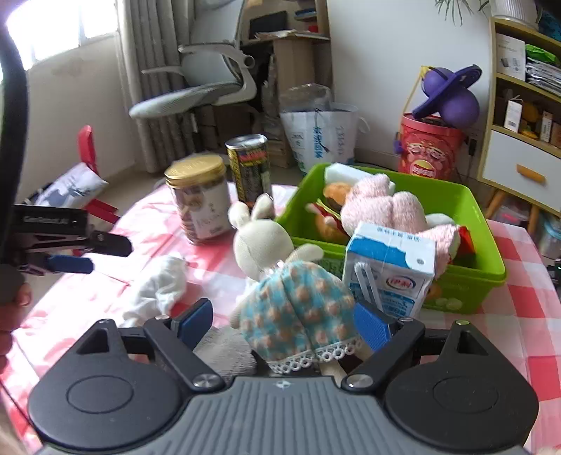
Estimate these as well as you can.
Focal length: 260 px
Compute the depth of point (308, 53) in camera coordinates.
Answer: 110.1 cm
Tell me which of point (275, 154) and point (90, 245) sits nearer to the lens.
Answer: point (90, 245)
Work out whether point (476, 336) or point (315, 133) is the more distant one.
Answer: point (315, 133)
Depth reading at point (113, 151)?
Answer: 132.5 cm
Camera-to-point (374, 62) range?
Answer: 94.7 cm
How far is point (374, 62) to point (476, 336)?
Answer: 129.3 cm
